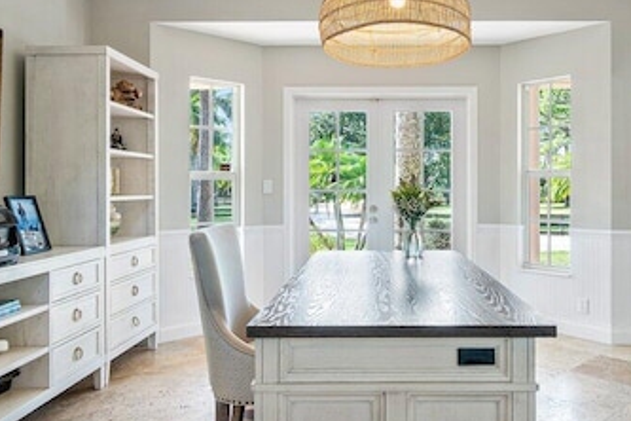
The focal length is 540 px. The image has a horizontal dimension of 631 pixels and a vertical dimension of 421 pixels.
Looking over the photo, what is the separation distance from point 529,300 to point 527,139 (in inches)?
53.7

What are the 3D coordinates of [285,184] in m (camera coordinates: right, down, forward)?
(-0.23, -0.22, 4.86)

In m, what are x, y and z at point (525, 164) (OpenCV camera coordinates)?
(1.79, -0.39, 4.34)

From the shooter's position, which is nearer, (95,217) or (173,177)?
(95,217)

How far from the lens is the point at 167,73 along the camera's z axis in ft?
14.2

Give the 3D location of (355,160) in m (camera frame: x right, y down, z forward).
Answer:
(0.38, -0.45, 4.84)

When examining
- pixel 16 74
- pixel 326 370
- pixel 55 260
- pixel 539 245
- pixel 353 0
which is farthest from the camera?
pixel 539 245

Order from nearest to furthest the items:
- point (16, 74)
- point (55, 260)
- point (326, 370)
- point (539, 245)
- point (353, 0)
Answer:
point (326, 370), point (353, 0), point (55, 260), point (16, 74), point (539, 245)

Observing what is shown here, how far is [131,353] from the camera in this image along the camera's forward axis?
161 inches

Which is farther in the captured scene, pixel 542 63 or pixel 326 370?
pixel 542 63

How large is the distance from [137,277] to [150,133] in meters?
1.03

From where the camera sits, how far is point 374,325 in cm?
138

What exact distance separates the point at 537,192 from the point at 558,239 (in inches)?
17.3

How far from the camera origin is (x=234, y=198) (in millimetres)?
4802

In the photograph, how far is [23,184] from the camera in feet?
11.9

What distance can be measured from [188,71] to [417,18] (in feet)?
9.53

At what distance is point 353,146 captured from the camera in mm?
4843

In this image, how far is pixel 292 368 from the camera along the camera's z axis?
1.41 metres

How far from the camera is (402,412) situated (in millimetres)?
1363

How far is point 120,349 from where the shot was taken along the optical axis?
11.7ft

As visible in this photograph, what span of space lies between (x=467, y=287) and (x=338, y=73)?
320 centimetres

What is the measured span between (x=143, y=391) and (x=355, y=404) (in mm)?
2282

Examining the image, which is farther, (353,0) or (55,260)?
(55,260)
